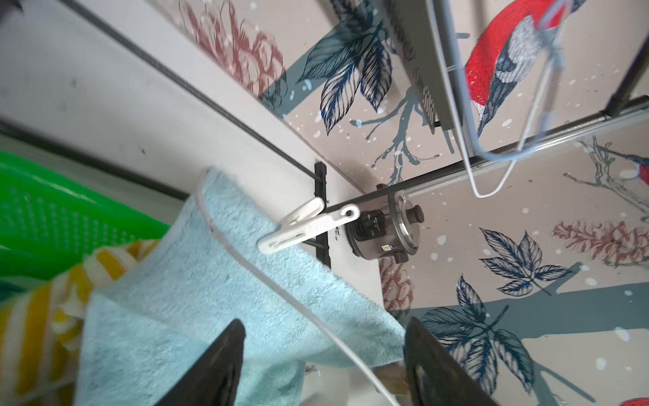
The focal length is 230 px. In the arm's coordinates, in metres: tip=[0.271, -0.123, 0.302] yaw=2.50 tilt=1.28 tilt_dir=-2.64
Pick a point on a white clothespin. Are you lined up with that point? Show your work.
White clothespin: pixel (303, 224)
Going straight down, the gripper lands at: (179, 342)
Error right in the image ≈ 0.019 m
Error up in the image ≈ 0.063 m
Image right, in the arm's axes = (cos(yaw), sin(yaw)) = (cos(2.50), sin(2.50)) = (-0.801, 0.598)
Image up, in the arm's axes = (-sin(yaw), cos(yaw)) = (-0.598, -0.801)
Move = error right * image right + error up * image up = 0.019 * (-0.801, 0.598) + 0.063 * (-0.598, -0.801) = (-0.053, -0.039) m
Goal = tip + move = (0.271, -0.123) + (-0.053, -0.039) = (0.218, -0.162) m
Distance to move = sqrt((-0.053)^2 + (-0.039)^2) = 0.066 m
Lined up (within 0.02 m)? 0.066 >= 0.02, so no
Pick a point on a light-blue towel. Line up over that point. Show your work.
Light-blue towel: pixel (156, 317)
Going straight down, the gripper lands at: (179, 342)
Error right in the image ≈ -0.021 m
Error up in the image ≈ 0.011 m
Image right, in the arm's axes = (cos(yaw), sin(yaw)) = (cos(2.50), sin(2.50)) = (-0.801, 0.598)
Image up, in the arm's axes = (-sin(yaw), cos(yaw)) = (-0.598, -0.801)
Move = error right * image right + error up * image up = -0.021 * (-0.801, 0.598) + 0.011 * (-0.598, -0.801) = (0.010, -0.021) m
Goal = tip + move = (0.271, -0.123) + (0.010, -0.021) = (0.281, -0.144) m
Distance to move = sqrt(0.010^2 + (-0.021)^2) = 0.023 m
Lined up before moving (within 0.02 m)? 0.023 >= 0.02, so no
